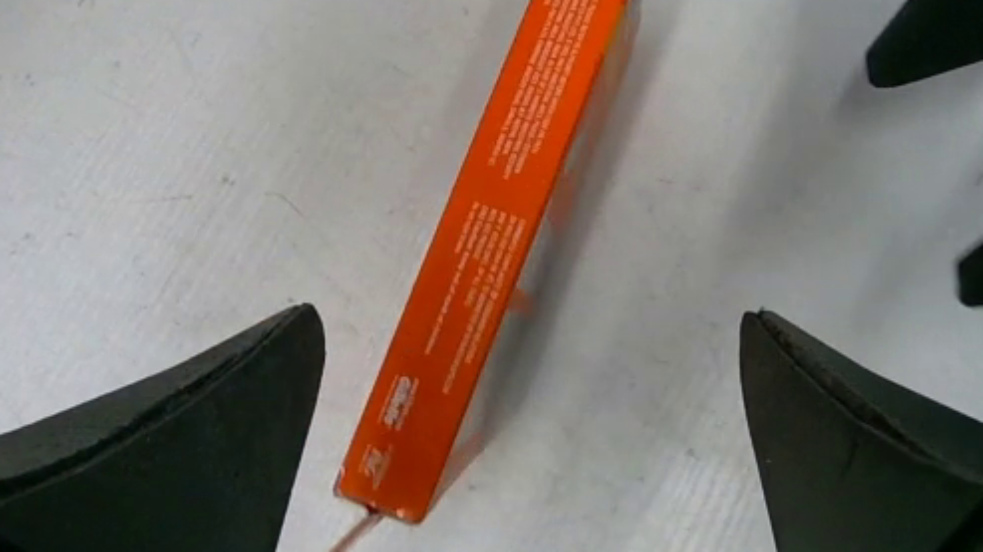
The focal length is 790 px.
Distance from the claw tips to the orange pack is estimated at 64 mm.
